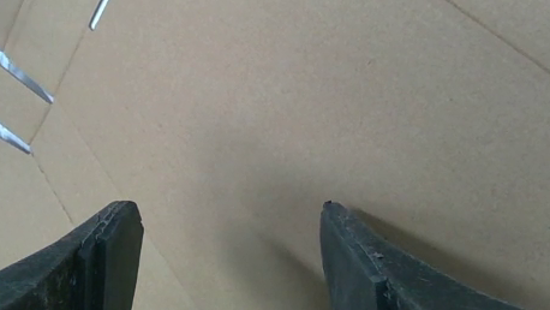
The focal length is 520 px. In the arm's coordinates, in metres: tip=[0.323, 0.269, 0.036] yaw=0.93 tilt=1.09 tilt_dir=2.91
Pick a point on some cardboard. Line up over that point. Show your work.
Cardboard: pixel (383, 45)
Spot straight below the gripper: (275, 209)
Error right in the image ≈ 0.039 m
Error up in the image ≈ 0.046 m
Image right, in the arm's axes = (cos(yaw), sin(yaw)) = (cos(0.93), sin(0.93)) = (0.598, 0.802)
Image up, in the arm's axes = (-sin(yaw), cos(yaw)) = (-0.802, 0.598)
Move = error right * image right + error up * image up = 0.039 * (0.598, 0.802) + 0.046 * (-0.802, 0.598) = (-0.014, 0.059) m
Goal = tip + move = (0.323, 0.269) + (-0.014, 0.059) = (0.309, 0.328) m
Distance to move = sqrt((-0.014)^2 + 0.059^2) = 0.061 m
Already lined up (within 0.02 m)? 0.061 >= 0.02, so no
